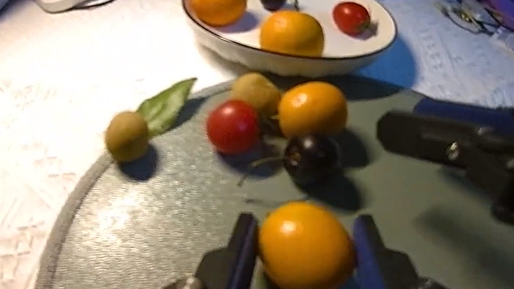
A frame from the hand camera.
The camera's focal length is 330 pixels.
proximity winner the round dark mat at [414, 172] vs the dark cherry = dark cherry
sensor-to-brownish fruit at [255, 90] distance (cm) = 17.2
width of the small orange fruit at [306, 253] in scene (cm) = 3.6
line length the dark cherry at [312, 158] to the small orange fruit at [306, 253] (cm) = 5.3
the small orange fruit at [306, 253] depth value (cm) = 10.3
measured depth of the leaf (cm) = 17.2
distance camera to the red tomato (cm) = 15.3
